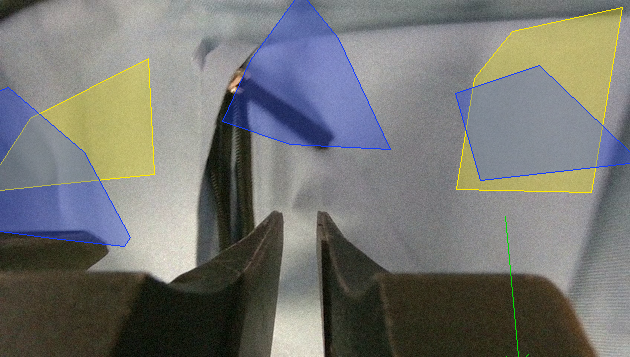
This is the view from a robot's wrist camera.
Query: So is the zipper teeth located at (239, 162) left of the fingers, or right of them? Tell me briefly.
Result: I'm going with left.
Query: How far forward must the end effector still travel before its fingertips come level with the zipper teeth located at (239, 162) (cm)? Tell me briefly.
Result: 2.4 centimeters in the pointing direction.
